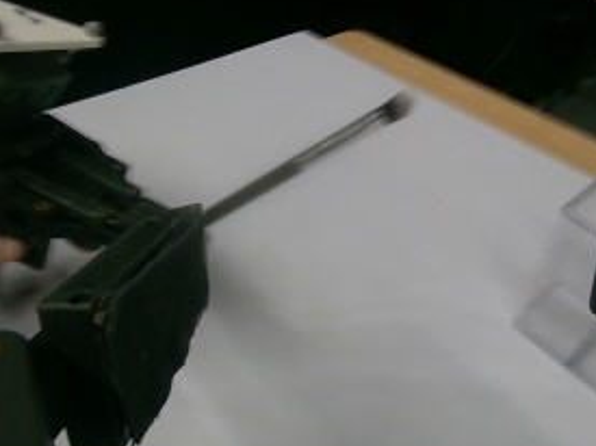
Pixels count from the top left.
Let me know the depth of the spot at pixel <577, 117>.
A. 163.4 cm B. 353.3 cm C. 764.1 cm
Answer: A
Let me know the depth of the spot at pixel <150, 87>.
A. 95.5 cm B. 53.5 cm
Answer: B
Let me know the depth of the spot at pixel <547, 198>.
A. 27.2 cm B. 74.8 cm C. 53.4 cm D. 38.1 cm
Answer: D
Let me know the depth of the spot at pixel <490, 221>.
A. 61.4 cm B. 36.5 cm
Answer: B
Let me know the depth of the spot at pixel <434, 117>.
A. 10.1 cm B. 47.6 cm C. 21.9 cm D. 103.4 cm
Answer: B
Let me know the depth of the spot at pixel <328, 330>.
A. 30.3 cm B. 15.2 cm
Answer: A
